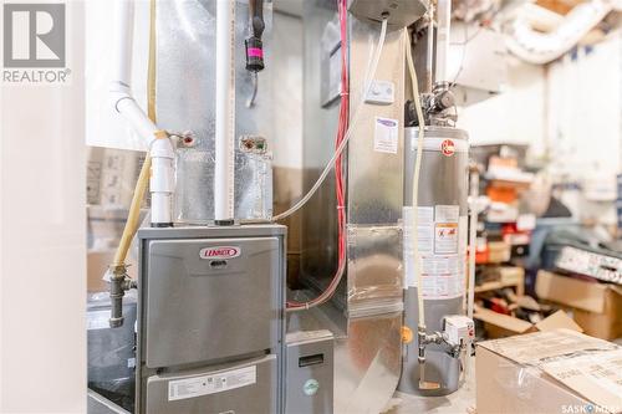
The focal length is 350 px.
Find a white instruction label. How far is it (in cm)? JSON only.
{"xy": [437, 250], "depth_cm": 177.5}
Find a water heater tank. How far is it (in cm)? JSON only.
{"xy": [436, 251], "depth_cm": 177.4}
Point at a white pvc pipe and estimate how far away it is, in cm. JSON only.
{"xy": [473, 240], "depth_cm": 201.9}
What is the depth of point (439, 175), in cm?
181.1
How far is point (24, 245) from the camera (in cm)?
130.1
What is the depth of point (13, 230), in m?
1.291
